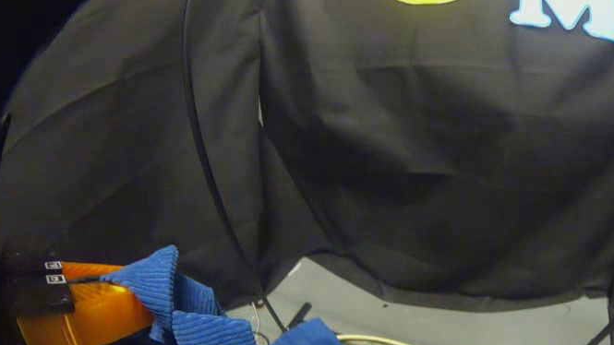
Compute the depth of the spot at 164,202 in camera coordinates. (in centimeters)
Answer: 83.1 cm
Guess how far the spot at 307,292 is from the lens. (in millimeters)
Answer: 1181 mm
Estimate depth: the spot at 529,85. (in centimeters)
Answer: 58.0 cm
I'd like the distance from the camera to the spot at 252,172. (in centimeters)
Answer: 105.9 cm
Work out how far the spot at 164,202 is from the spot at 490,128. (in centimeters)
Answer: 95.3 cm
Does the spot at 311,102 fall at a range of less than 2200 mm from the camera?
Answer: yes
